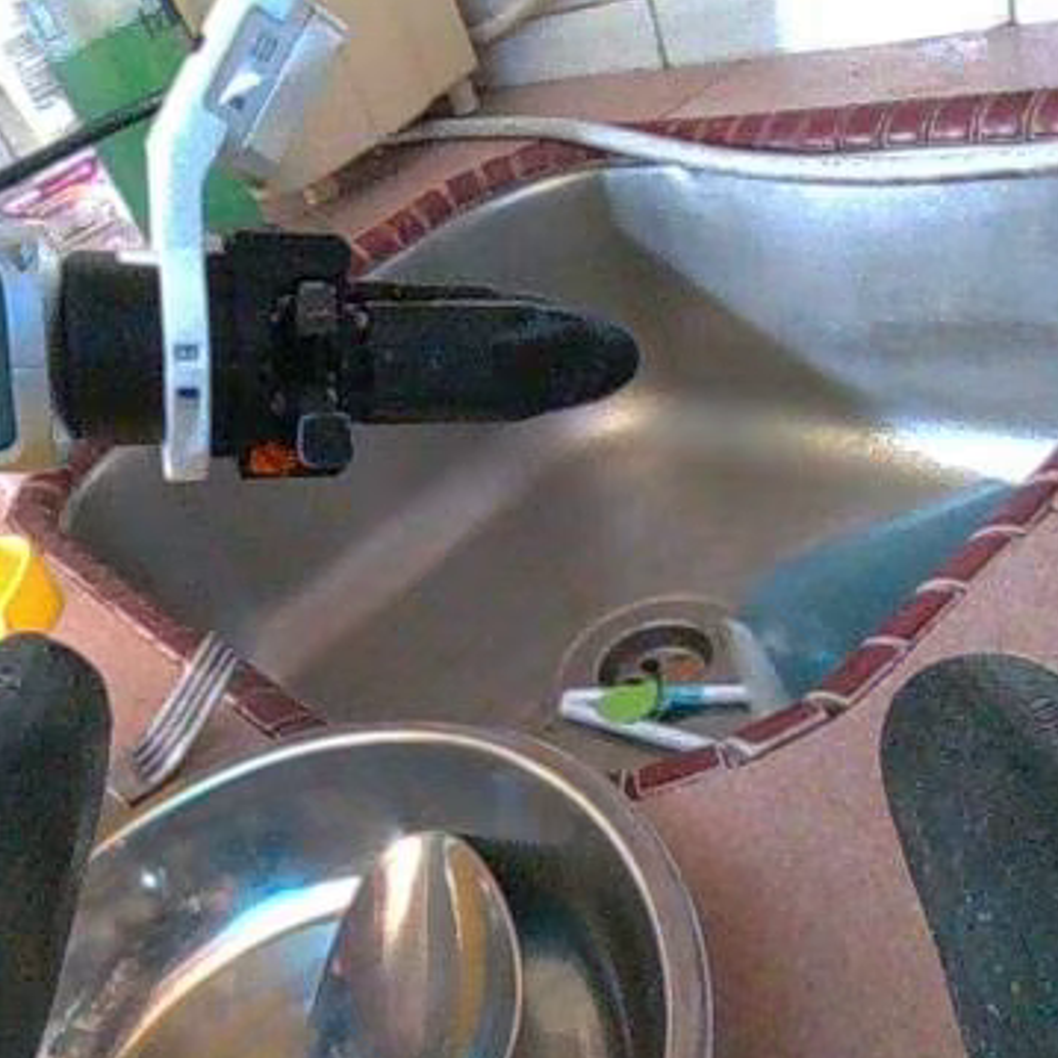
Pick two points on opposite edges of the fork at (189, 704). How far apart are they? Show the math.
True span ≈ 4.9 cm
Opposite edges: (121, 800), (230, 649)
Span in the image = √((230 - 121)² + (800 - 649)²) = 186 px
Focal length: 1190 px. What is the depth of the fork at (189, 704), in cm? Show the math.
Depth = focal length · true span / span in the image = 1190 · 4.9 / 186 = 31.3 cm
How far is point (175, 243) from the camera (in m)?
0.260
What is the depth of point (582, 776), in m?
0.207
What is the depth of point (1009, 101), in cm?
40.0
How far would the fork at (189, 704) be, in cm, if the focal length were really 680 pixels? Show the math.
Depth = focal length · true span / span in the image = 680 · 4.9 / 186 = 17.9 cm
